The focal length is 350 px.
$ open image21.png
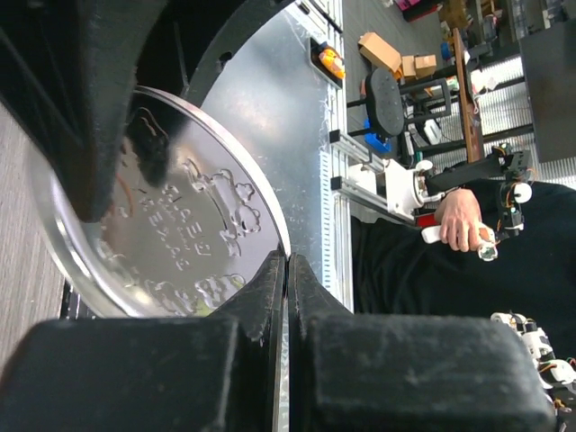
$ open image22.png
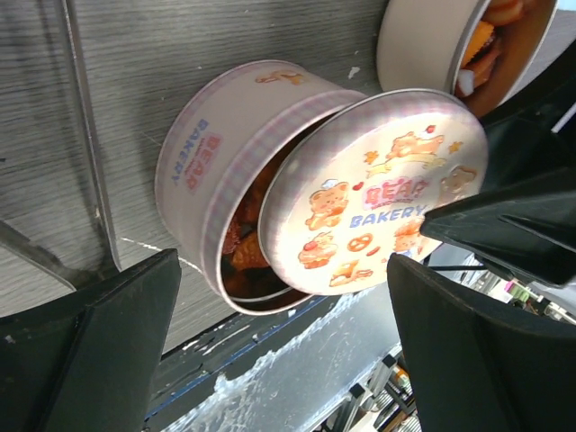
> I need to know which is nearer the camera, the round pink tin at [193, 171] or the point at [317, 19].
the round pink tin at [193, 171]
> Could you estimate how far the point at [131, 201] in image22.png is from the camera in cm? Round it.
19 cm
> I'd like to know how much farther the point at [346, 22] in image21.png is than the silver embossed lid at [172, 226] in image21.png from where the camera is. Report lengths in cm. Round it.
293 cm
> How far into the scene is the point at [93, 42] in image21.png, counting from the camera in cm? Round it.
8 cm
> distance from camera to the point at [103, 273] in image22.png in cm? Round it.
20 cm
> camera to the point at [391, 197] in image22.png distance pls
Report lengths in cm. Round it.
19 cm
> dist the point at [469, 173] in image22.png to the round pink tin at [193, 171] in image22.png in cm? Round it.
15 cm
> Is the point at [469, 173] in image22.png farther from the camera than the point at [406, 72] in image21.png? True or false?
false
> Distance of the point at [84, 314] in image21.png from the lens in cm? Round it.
36 cm
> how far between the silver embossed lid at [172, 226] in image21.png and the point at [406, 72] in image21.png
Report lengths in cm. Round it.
415 cm
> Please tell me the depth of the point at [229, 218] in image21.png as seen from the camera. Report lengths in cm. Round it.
14 cm
